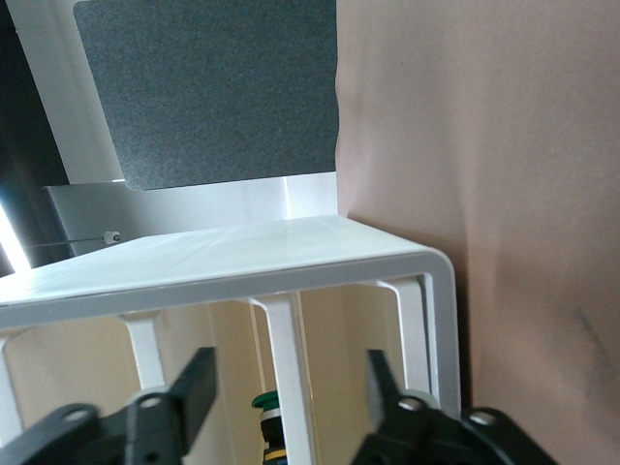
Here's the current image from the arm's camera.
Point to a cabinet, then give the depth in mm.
<291, 266>, 169 mm
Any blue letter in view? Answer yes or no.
No
